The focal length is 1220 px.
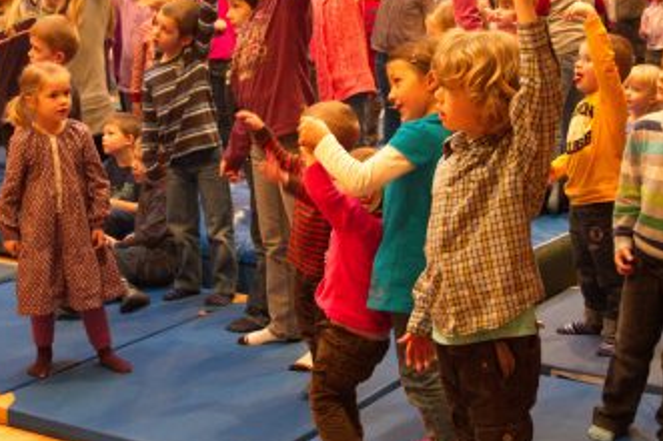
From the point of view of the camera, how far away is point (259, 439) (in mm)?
3870

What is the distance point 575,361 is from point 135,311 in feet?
6.27

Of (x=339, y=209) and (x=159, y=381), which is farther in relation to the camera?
(x=159, y=381)

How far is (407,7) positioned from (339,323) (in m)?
4.18

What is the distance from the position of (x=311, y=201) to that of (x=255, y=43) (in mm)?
1132

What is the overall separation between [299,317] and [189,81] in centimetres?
151

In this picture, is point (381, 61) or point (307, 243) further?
point (381, 61)

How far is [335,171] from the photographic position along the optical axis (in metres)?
3.01

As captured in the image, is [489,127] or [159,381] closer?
[489,127]

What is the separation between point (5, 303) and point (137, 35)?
207cm

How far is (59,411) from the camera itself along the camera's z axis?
13.7 ft

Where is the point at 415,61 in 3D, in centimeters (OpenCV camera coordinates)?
(21, -40, 310)

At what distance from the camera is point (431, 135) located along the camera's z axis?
3.08 m

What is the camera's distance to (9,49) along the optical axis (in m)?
6.34

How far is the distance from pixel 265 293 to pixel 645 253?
70.2 inches

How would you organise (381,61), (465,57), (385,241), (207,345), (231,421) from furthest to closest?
(381,61) → (207,345) → (231,421) → (385,241) → (465,57)

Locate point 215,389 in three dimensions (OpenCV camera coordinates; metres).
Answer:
(-0.41, 0.59, 4.30)

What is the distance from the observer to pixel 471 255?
9.17ft

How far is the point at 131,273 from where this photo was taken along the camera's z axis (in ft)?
18.4

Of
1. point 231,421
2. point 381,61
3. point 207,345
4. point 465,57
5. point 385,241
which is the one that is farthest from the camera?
point 381,61

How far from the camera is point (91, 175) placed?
450 cm

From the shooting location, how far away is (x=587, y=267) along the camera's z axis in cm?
459

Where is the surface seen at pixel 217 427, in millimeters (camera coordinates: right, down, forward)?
(-369, 668, 3985)
